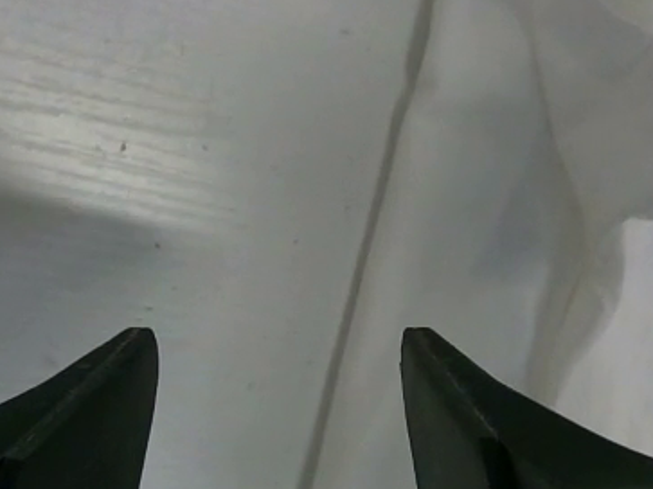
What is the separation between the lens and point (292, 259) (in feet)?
0.693

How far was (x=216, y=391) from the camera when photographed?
20.5 cm

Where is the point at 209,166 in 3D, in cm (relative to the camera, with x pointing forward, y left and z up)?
(19.0, 3.2, 2.1)

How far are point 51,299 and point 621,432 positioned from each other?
28.6 cm

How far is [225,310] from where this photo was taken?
0.661ft

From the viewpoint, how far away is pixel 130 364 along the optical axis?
12.8 centimetres

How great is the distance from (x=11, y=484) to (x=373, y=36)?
0.558ft

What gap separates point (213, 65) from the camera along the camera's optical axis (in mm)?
184

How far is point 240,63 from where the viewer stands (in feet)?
0.619

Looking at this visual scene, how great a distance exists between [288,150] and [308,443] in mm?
96

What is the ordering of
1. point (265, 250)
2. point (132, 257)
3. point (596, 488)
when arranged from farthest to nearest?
point (265, 250) → point (132, 257) → point (596, 488)

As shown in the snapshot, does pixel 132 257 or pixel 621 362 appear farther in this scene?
pixel 621 362

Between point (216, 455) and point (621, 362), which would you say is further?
point (621, 362)

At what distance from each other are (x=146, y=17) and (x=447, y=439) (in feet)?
0.408

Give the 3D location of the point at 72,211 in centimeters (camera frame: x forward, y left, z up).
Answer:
(17.1, 6.2, 0.8)

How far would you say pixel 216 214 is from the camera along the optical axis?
0.194 m

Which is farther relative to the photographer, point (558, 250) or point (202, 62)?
point (558, 250)

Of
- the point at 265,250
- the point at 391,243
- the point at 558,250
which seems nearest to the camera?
the point at 265,250

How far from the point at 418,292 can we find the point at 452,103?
64 millimetres

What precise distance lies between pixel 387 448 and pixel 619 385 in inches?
5.72

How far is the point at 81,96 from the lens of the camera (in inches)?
6.55

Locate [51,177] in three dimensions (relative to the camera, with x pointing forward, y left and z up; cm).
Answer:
(16.6, 6.6, 1.6)

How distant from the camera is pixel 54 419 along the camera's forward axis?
0.092 meters
